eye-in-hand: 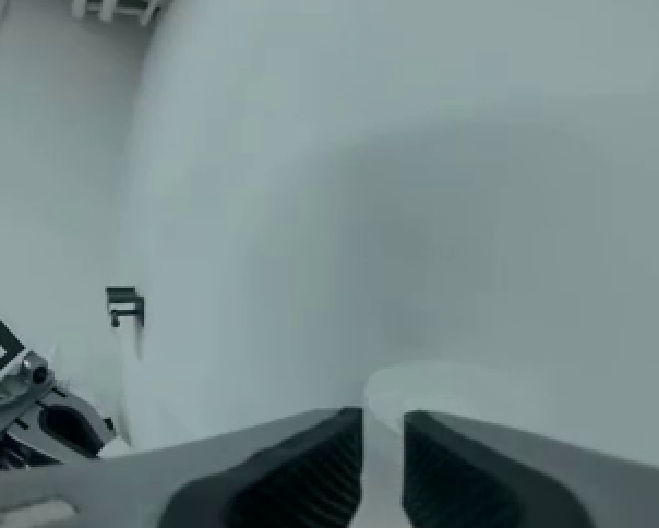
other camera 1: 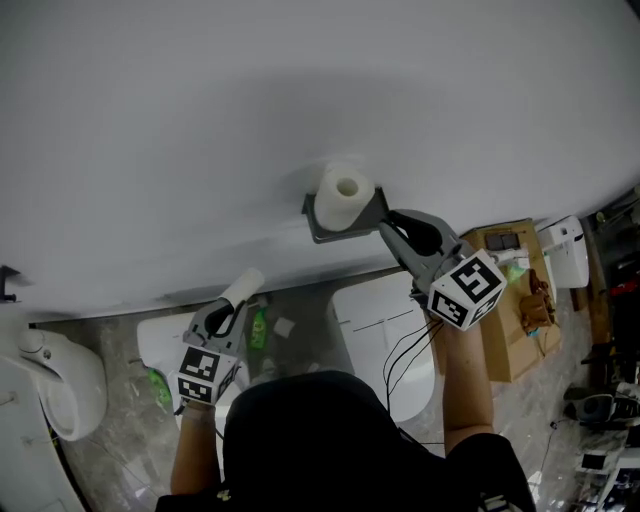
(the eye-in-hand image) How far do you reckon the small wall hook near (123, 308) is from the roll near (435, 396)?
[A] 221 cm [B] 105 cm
B
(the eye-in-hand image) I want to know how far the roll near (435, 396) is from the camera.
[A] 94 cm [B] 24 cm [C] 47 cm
B
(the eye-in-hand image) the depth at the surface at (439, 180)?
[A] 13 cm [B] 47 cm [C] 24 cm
C
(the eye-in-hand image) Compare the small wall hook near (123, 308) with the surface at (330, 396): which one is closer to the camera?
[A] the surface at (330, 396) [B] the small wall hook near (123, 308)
A
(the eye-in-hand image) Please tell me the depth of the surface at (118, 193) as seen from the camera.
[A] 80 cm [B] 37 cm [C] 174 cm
C
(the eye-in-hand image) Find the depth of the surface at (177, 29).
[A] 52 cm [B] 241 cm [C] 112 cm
C
